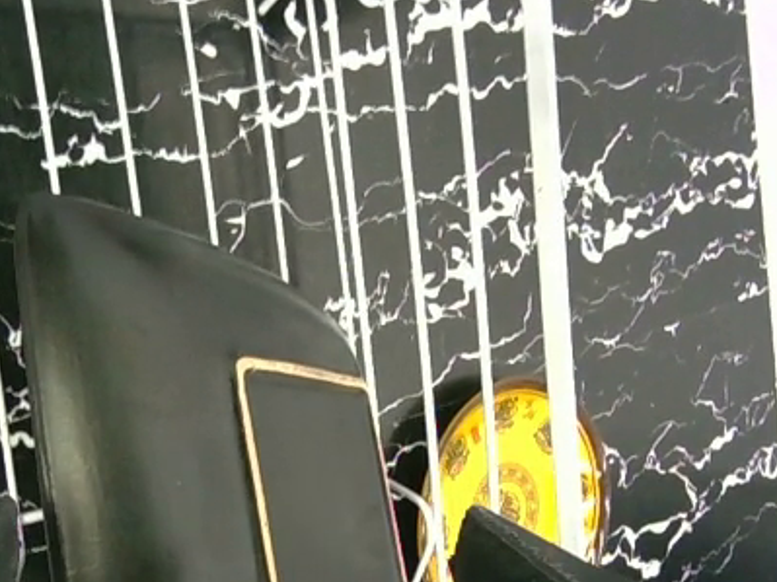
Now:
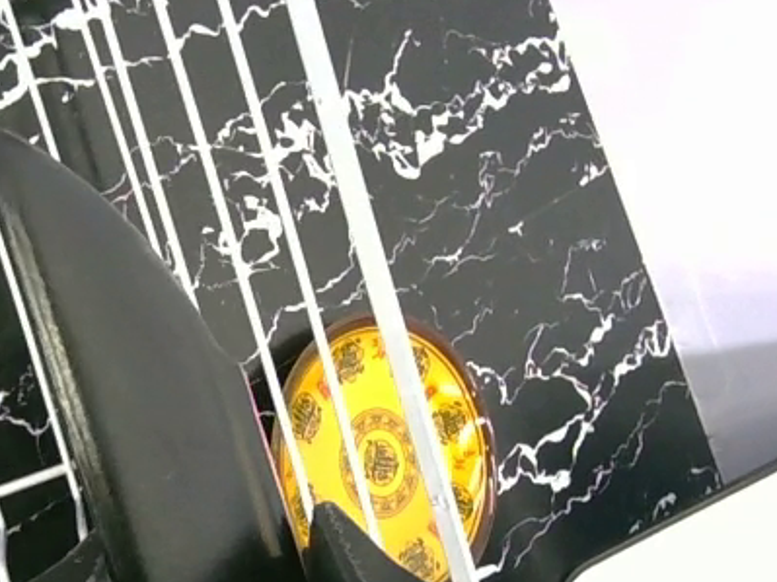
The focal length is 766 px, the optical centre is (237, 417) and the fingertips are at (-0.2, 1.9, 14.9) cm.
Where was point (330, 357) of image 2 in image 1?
[492, 408]
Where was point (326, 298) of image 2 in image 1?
[496, 354]
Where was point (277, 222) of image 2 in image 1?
[472, 276]
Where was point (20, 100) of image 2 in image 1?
[297, 122]
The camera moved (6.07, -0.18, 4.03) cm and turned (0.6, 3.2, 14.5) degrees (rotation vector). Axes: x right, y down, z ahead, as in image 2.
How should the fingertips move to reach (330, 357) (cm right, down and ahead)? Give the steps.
Same point in image 1: (492, 408)
Lens distortion: small
With the camera's turn undone = (492, 408) rotated by (-0.6, -3.2, -14.5) degrees = (436, 359)
Parallax in x = 436 - 330 = 106 px
Pixels from centre = 436 - 237 = 199 px
Depth = (focal length × move right - pixels from centre × move ahead) / parallax = (766 × 6.07 - 199 × 4.03) / 106 = (4649.62 - 801.97) / 106 = 3847.65 / 106 = 36.3 cm
Right of the camera = (x - centre x) × depth / focal length = (330 - 237) × 36.3 / 766 = 4.4 cm
Down from the camera = (y - centre y) × depth / focal length = (357 - 417) × 36.3 / 766 = -2.8 cm
From the fingertips = (right, down, depth) - fingertips = (4.4, -2.8, 36.3) - (-0.2, 1.9, 14.9) = (4.6, -4.7, 21.4) cm
Is that point where the fingertips would close? no
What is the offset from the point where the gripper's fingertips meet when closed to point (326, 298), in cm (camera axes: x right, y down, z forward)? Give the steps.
Same point in image 1: (496, 354)
Lens distortion: small
With the camera's turn undone = (496, 354) rotated by (-0.6, -3.2, -14.5) degrees = (427, 307)
Parallax in x = 427 - 326 = 101 px
Pixels from centre = 427 - 237 = 190 px
Depth = (focal length × move right - pixels from centre × move ahead) / parallax = (766 × 6.07 - 190 × 4.03) / 101 = (4649.62 - 765.7) / 101 = 3883.92 / 101 = 38.5 cm
Right of the camera = (x - centre x) × depth / focal length = (326 - 237) × 38.5 / 766 = 4.5 cm
Down from the camera = (y - centre y) × depth / focal length = (298 - 417) × 38.5 / 766 = -6.0 cm
From the fingertips = (right, down, depth) - fingertips = (4.5, -6.0, 38.5) - (-0.2, 1.9, 14.9) = (4.7, -7.9, 23.6) cm
Is that point where the fingertips would close? no
